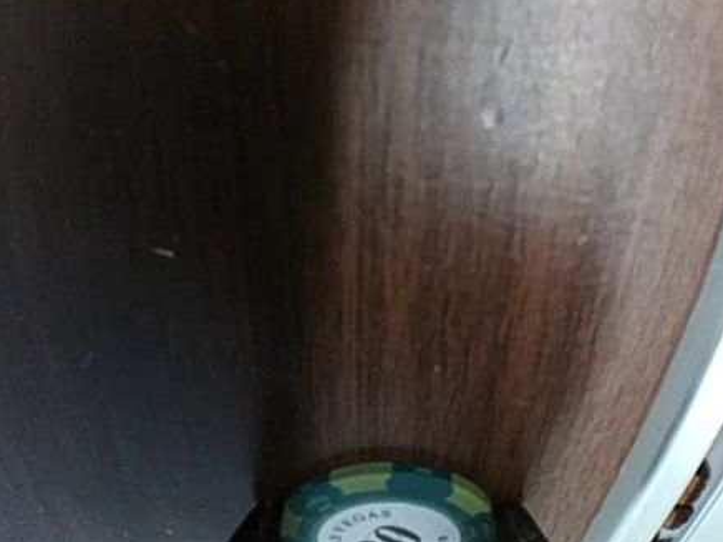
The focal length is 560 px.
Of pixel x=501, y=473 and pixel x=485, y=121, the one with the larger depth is pixel x=501, y=473.
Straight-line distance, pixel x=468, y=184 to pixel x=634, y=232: 0.9 inches.
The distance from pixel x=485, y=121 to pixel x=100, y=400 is 2.9 inches.
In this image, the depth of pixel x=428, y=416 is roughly 3.2 inches.
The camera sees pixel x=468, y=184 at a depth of 2.5 inches.
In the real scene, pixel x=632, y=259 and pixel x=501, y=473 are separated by 1.7 inches, point to point.
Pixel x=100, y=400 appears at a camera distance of 3.3 inches.
